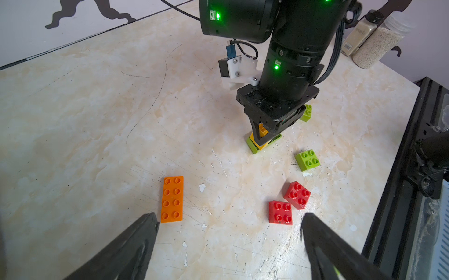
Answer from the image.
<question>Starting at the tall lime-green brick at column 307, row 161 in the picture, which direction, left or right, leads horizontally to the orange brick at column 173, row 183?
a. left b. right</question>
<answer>a.</answer>
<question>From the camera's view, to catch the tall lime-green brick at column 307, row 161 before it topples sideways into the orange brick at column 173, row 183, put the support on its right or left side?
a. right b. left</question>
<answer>b.</answer>
